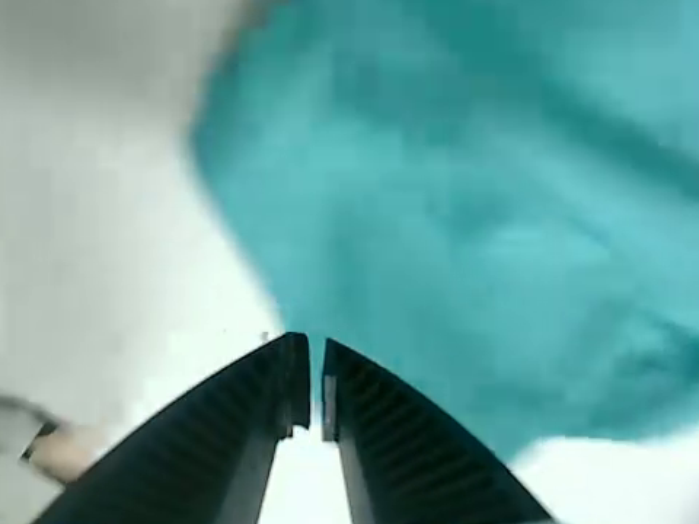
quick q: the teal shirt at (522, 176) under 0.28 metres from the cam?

yes

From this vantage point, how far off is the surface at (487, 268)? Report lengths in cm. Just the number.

17.3

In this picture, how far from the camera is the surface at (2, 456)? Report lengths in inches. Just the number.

8.4

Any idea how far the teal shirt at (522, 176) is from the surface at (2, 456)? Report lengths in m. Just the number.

0.183

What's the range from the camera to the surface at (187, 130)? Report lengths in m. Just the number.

0.162

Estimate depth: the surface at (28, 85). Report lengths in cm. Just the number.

16.0

